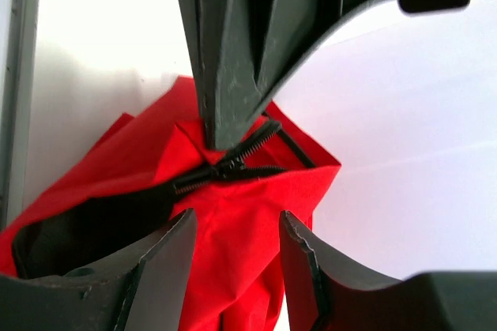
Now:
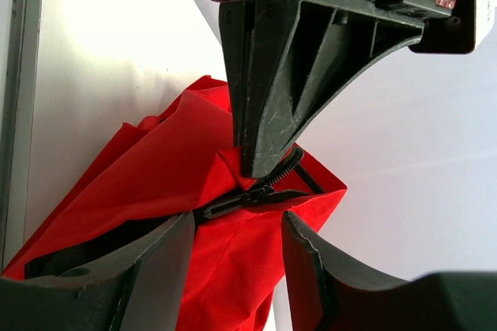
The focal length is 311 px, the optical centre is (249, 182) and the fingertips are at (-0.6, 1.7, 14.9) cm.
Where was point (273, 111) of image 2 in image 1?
[231, 78]
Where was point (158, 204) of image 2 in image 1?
[121, 179]
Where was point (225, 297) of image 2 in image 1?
[209, 279]
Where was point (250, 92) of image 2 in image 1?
[204, 59]
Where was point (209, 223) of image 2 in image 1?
[182, 200]
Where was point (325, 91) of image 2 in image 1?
[292, 56]
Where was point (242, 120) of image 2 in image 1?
[201, 90]
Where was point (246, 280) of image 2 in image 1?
[231, 261]
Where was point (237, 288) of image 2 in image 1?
[222, 270]
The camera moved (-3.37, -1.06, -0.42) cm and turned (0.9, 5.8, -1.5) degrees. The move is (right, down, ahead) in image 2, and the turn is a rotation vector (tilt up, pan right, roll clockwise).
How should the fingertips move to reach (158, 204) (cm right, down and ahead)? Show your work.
In image 1: (121, 179)
Lens distortion: small
Without the rotation = (121, 179) rotated by (-0.9, -5.8, 1.5) degrees = (83, 180)
Disparity in x = 83 − 158 = -75 px
Pixels from centre = 83 − 249 = -166 px
Depth = (focal length × move right − pixels from centre × move ahead) ÷ disparity = (311 × (-3.37) − (-166) × (-0.42)) ÷ (-75) = (-1048.07 − 69.72) ÷ (-75) = -1117.79 ÷ (-75) = 14.9 cm
Right of the camera = (x − centre x) × depth ÷ focal length = (158 − 249) × 14.9 ÷ 311 = -4.4 cm
Down from the camera = (y − centre y) × depth ÷ focal length = (204 − 182) × 14.9 ÷ 311 = 1.1 cm
From the fingertips = (right, down, depth) − fingertips = (-4.4, 1.1, 14.9) − (-0.6, 1.7, 14.9) = (-3.8, -0.6, 0.0) cm
Between the fingers? maybe
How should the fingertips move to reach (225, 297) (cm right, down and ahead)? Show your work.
In image 1: (209, 279)
Lens distortion: small
Without the rotation = (209, 279) rotated by (-0.9, -5.8, 1.5) degrees = (173, 285)
Disparity in x = 173 − 225 = -52 px
Pixels from centre = 173 − 249 = -76 px
Depth = (focal length × move right − pixels from centre × move ahead) ÷ disparity = (311 × (-3.37) − (-76) × (-0.42)) ÷ (-52) = (-1048.07 − 31.92) ÷ (-52) = -1079.99 ÷ (-52) = 20.8 cm
Right of the camera = (x − centre x) × depth ÷ focal length = (225 − 249) × 20.8 ÷ 311 = -1.6 cm
Down from the camera = (y − centre y) × depth ÷ focal length = (297 − 182) × 20.8 ÷ 311 = 7.7 cm
From the fingertips = (right, down, depth) − fingertips = (-1.6, 7.7, 20.8) − (-0.6, 1.7, 14.9) = (-1.0, 6.0, 5.9) cm
Between the fingers? no
